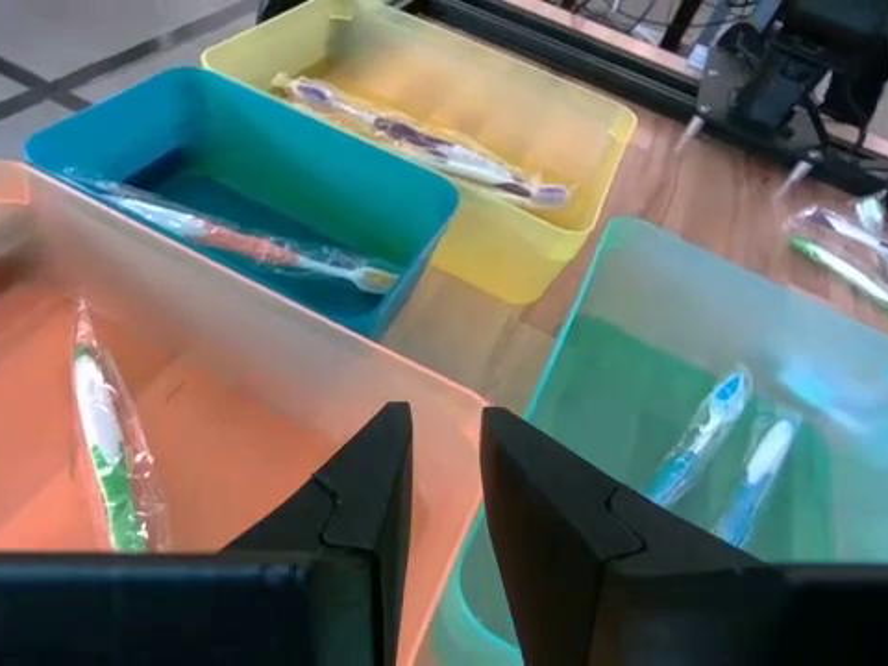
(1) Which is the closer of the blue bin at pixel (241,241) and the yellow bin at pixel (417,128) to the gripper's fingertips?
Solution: the blue bin
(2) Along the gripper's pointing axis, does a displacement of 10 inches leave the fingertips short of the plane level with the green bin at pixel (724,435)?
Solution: no
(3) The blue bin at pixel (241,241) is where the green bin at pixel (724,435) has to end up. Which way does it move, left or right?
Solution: left
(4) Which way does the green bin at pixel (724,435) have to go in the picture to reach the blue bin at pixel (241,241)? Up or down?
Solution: up
